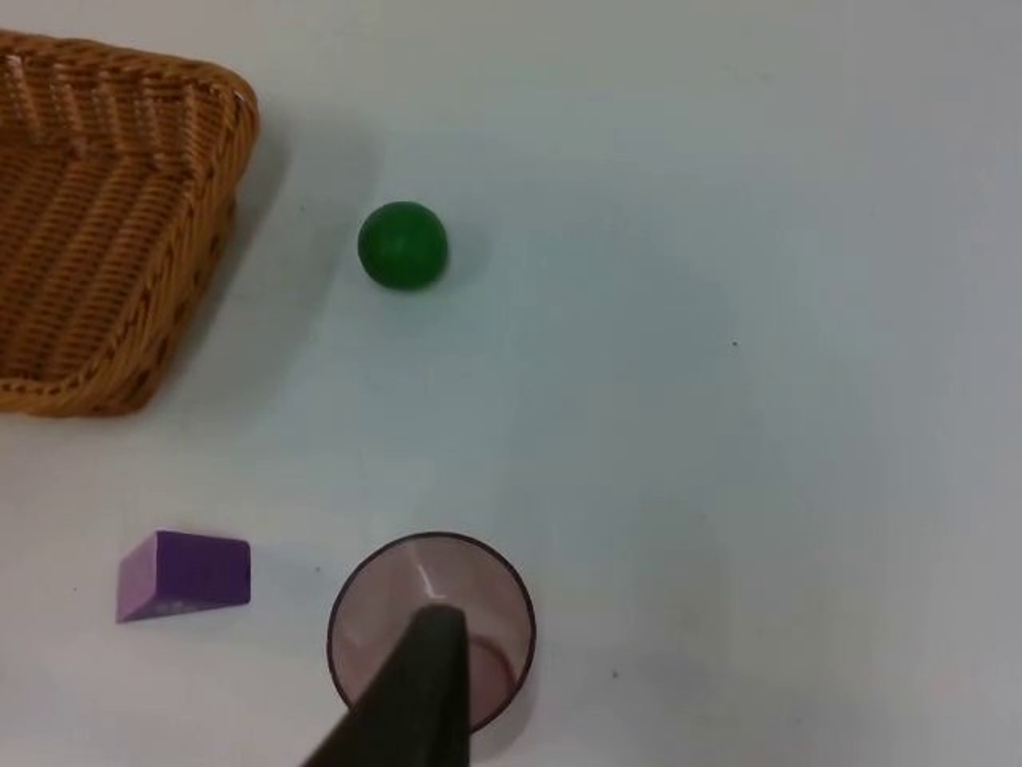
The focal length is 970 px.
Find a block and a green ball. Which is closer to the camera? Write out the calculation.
Block: pixel (184, 572), depth: about 41.3 cm
Green ball: pixel (401, 243), depth: about 47.1 cm
Comparison: 41.3 < 47.1
Closer: block
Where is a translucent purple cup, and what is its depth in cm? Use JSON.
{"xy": [369, 593], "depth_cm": 34.0}
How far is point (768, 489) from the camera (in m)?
0.438
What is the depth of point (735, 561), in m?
0.424
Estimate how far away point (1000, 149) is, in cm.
51.8
